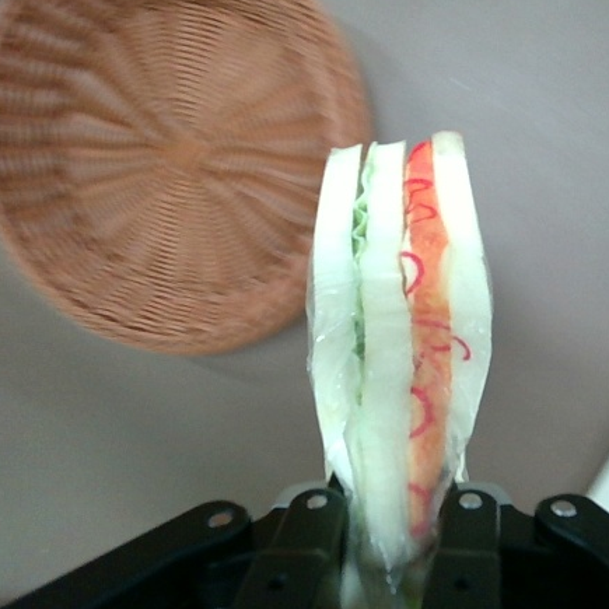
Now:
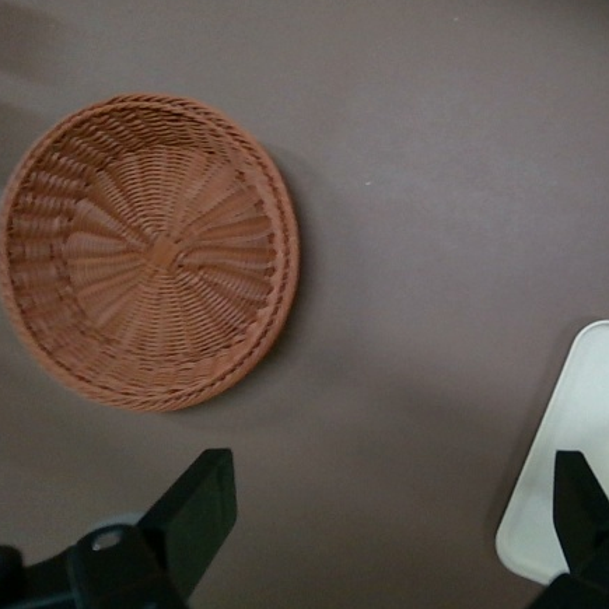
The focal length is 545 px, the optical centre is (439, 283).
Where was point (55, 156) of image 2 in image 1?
[45, 3]
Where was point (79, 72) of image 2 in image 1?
out of view
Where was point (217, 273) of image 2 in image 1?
[255, 185]
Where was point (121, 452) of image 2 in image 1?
[128, 390]
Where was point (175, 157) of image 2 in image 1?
[209, 23]
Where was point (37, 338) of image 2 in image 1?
[22, 246]
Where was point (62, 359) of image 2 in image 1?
[53, 276]
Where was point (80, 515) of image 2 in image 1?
[80, 455]
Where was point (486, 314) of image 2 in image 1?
[592, 271]
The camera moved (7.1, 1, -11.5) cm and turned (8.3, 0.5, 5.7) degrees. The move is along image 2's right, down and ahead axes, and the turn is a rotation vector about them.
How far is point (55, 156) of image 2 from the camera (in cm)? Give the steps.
In image 1: (45, 3)
Lens distortion: small
Without the rotation = (45, 3) rotated by (-8.3, -0.5, -5.7) degrees = (39, 133)
Shift in y = 133 − 156 = -23 px
Pixels from centre = 133 − 283 = -150 px
Depth = (focal length × move down − pixels from centre × move ahead) / shift = (545 × 1 − (-150) × (-11.5)) / (-23) = (545 − 1725) / (-23) = -1180 / (-23) = 51.3 cm
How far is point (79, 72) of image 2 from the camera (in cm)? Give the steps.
In image 1: out of view, so can't triangulate
Depth ≈ 55.4 cm
